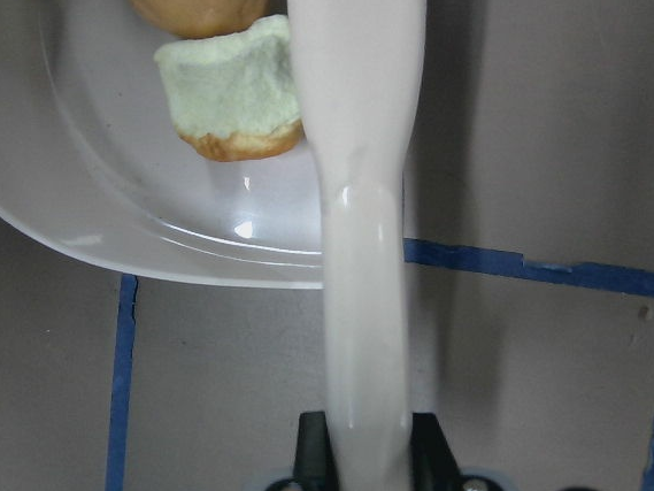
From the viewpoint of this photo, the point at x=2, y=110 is 8.5 inches away.
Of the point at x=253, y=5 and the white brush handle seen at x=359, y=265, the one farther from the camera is the point at x=253, y=5.
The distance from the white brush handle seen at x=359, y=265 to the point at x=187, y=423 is 6.3 inches.
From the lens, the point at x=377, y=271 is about 5.5 inches away.
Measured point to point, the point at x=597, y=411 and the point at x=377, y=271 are 5.3 inches apart.
